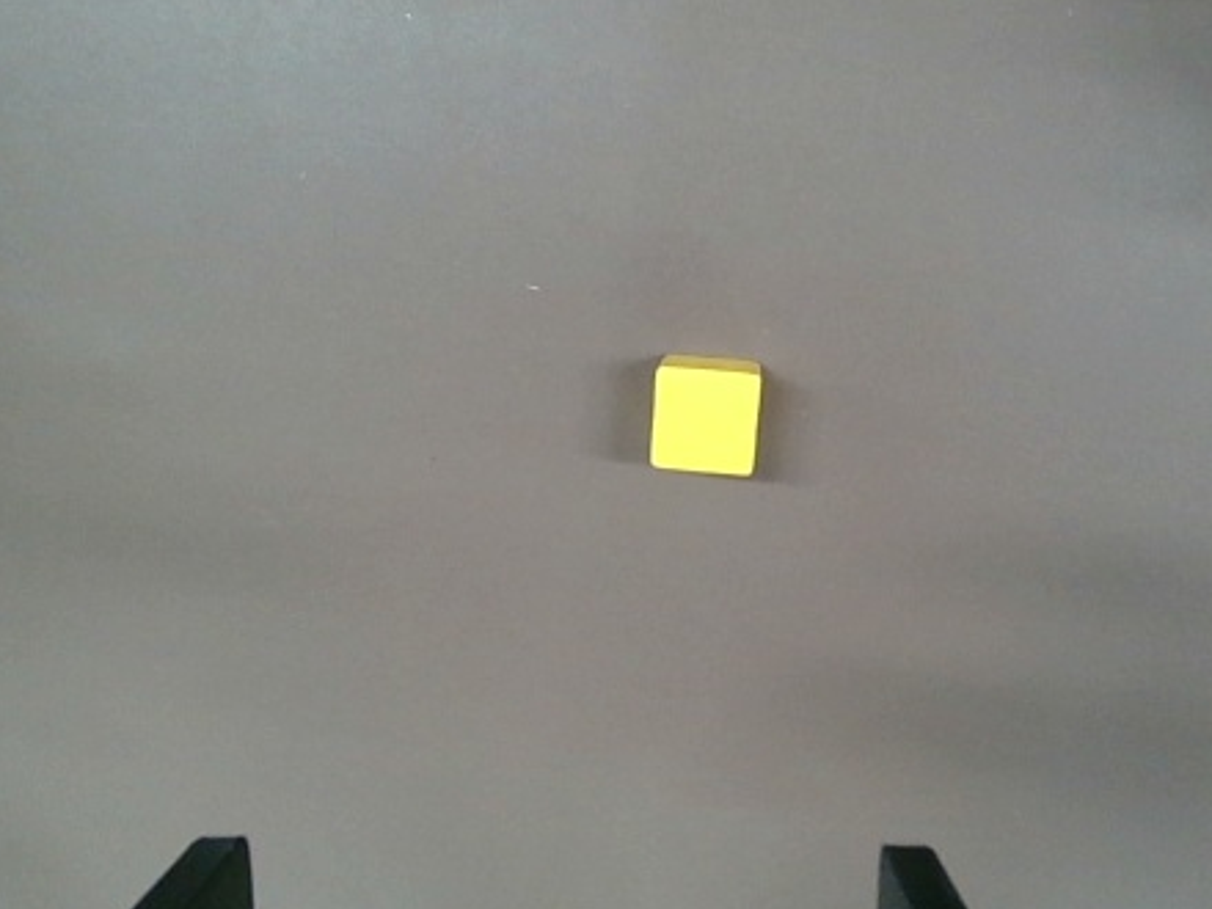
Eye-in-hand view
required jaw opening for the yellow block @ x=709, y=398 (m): 0.05
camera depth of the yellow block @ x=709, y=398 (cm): 51
